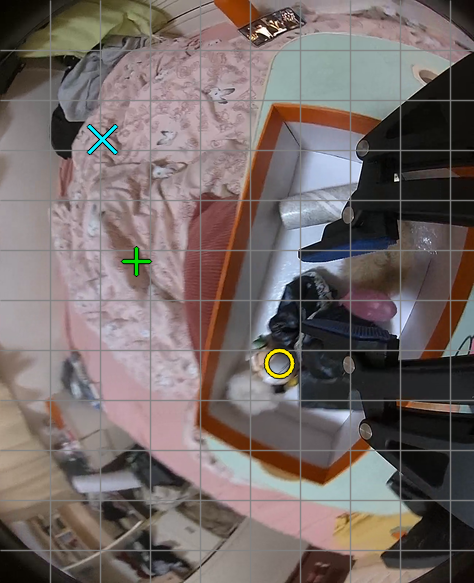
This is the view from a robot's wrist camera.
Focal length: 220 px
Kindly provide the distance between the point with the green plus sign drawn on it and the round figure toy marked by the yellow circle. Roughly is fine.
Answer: 367 millimetres
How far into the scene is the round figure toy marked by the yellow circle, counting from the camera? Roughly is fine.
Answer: 160 millimetres
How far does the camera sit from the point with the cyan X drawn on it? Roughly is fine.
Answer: 484 millimetres
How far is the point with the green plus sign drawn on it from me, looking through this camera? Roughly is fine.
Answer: 408 millimetres
